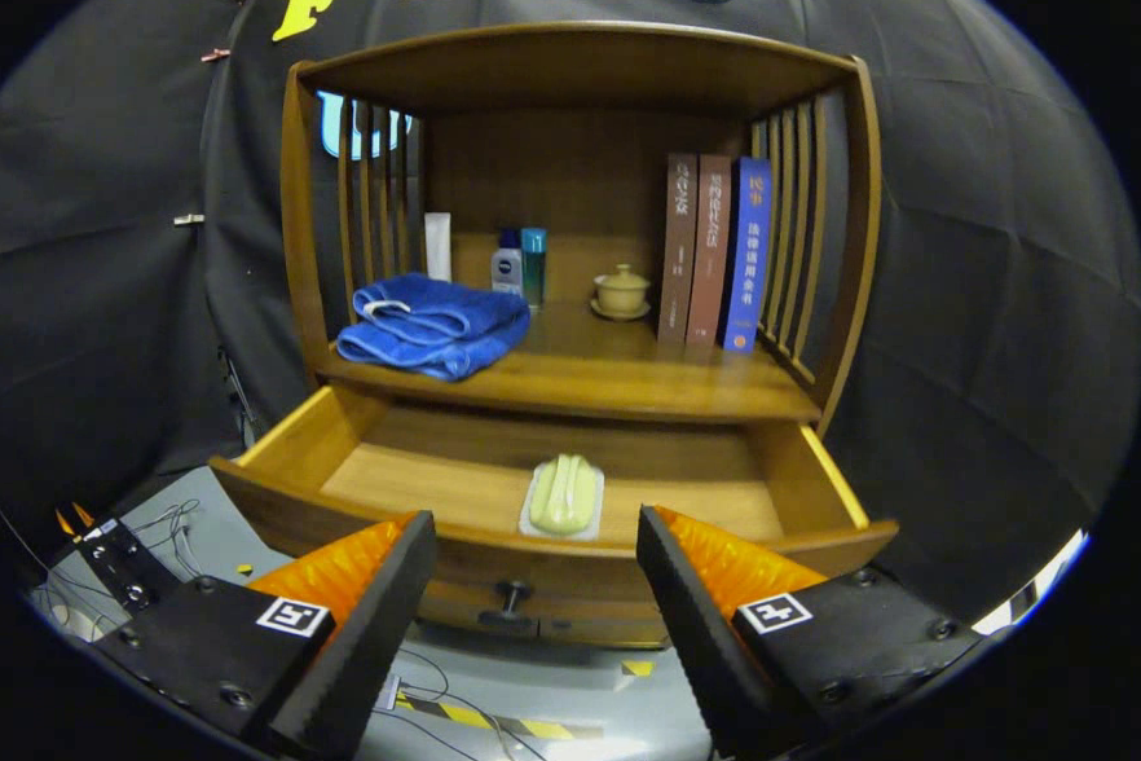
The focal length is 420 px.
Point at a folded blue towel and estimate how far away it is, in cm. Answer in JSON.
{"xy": [434, 325], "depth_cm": 44.5}
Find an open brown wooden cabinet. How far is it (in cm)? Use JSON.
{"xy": [582, 67], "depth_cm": 36.7}
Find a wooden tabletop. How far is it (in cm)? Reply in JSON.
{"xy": [607, 377], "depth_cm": 43.2}
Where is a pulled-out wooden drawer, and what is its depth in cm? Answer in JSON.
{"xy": [478, 479], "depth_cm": 42.9}
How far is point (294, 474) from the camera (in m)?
0.354
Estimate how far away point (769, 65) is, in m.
0.273
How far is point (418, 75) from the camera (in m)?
0.373
